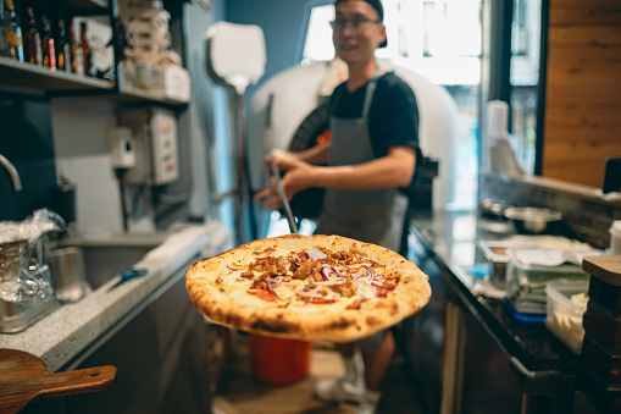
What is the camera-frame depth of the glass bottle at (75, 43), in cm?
162.2
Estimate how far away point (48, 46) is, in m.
1.469
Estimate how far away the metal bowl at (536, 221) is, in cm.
203.9
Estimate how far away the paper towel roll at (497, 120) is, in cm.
280.4
